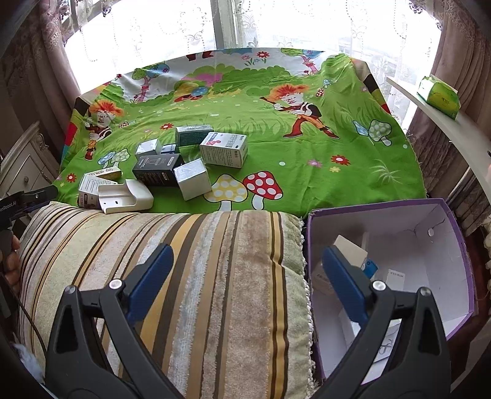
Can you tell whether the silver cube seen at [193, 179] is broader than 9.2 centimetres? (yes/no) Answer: No
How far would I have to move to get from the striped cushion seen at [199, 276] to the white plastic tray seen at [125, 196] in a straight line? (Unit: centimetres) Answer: 21.6 centimetres
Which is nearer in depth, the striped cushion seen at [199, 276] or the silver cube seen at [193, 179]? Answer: The striped cushion
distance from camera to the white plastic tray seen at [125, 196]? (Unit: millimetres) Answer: 258 millimetres
